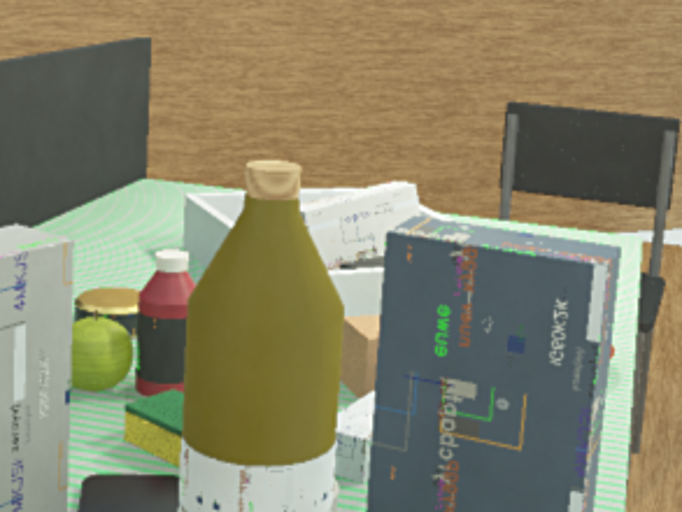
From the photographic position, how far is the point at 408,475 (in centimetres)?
88.7

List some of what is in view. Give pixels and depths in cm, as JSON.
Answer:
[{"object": "box", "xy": [489, 399], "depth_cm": 85.1}, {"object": "bottle", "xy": [164, 326], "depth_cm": 113.7}]

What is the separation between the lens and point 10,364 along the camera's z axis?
83.8cm

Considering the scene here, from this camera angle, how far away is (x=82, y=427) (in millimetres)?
1083

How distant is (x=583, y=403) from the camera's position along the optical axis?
0.827 metres

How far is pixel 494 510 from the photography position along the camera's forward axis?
868 millimetres

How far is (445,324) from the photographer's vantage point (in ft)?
2.791

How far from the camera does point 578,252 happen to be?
830 millimetres

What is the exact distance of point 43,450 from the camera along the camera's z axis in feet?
2.898
